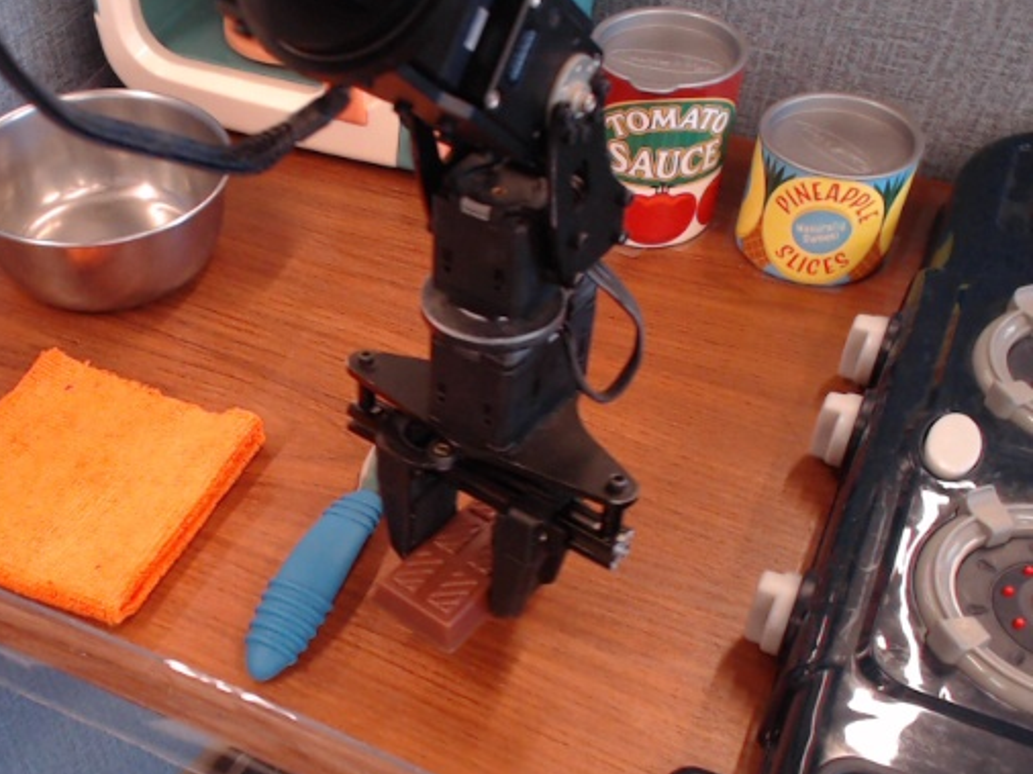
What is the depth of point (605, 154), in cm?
31.5
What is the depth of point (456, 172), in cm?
33.0
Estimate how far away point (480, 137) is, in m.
0.30
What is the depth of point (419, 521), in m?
0.41
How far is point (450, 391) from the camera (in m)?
0.36
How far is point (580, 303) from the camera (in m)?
0.36
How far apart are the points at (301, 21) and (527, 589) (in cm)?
20.2
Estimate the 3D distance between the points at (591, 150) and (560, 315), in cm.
5.0
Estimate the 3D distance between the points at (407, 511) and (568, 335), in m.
0.08
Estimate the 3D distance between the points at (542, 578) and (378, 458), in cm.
6.8
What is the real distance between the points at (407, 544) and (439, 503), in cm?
1.9
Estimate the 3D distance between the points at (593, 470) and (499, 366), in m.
0.04
